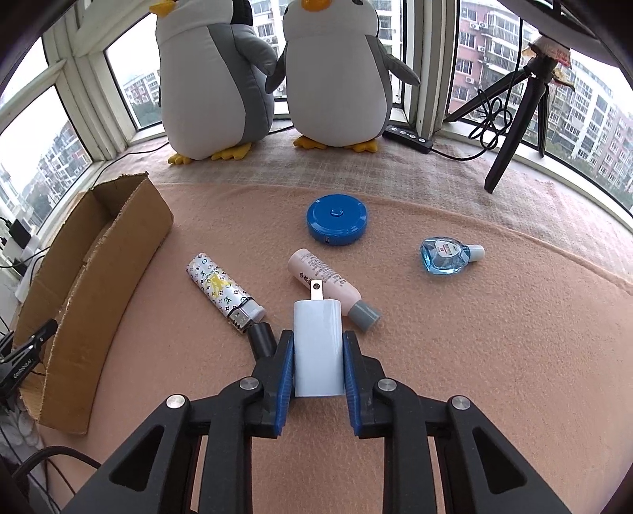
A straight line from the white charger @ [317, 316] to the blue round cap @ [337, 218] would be 10.1cm long.
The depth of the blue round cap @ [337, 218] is 19.0cm.
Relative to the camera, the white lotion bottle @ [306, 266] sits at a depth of 16.1cm.
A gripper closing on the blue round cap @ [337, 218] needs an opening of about 4.8cm.
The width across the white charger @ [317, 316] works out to 2.2cm.
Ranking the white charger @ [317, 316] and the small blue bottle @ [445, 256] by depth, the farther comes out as the small blue bottle.
